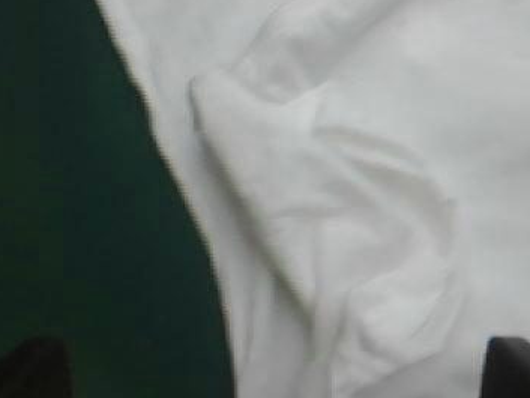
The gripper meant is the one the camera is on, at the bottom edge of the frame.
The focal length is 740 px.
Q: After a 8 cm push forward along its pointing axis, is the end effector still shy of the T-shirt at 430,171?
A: Yes
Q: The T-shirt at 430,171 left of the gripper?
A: No
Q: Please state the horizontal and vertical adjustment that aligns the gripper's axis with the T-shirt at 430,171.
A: Right: 6.6 cm, down: 3.0 cm
